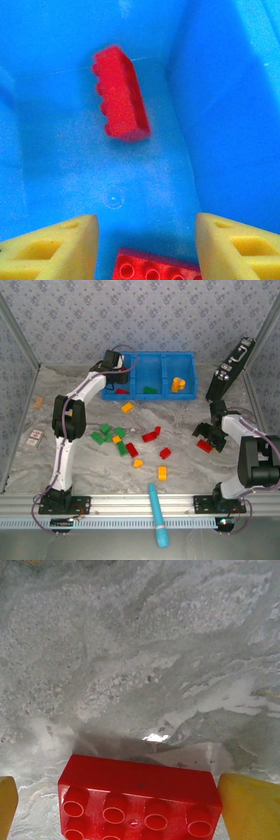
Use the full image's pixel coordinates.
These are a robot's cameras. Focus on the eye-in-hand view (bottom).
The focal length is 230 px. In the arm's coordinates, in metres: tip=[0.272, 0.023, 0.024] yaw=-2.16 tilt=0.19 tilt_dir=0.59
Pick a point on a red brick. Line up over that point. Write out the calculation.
Red brick: at (138, 799)
Where the gripper would land: (117, 786)
Offset right in the image: about 0.009 m
Offset up in the image: about -0.001 m
Image right, in the arm's axes = (cos(yaw), sin(yaw)) = (cos(-2.16), sin(-2.16)) = (-0.556, -0.831)
Image up, in the arm's axes = (-sin(yaw), cos(yaw)) = (0.831, -0.556)
Move = offset right * image right + offset up * image up = 0.009 * (-0.556, -0.831) + (-0.001) * (0.831, -0.556) = (-0.006, -0.007) m
Goal = tip + move = (0.272, 0.023) + (-0.006, -0.007) = (0.266, 0.016) m
Length of the move = sqrt((-0.006)^2 + (-0.007)^2) = 0.009 m
Lined up before the move (within 0.02 m)? 0.009 < 0.02, so yes
